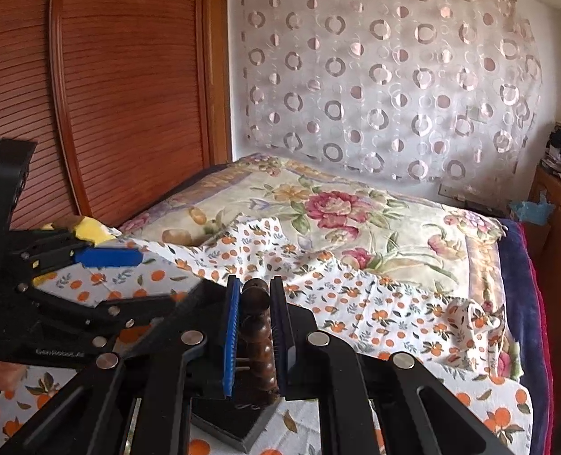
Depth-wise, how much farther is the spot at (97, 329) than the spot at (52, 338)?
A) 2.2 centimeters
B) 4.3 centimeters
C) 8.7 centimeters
A
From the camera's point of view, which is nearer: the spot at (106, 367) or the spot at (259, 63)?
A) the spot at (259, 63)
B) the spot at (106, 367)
B
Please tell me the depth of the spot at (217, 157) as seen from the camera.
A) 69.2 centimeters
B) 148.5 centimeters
B
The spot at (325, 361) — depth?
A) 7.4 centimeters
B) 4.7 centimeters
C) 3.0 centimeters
A
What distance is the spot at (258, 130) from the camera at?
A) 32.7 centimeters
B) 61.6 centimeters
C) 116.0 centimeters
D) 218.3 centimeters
D
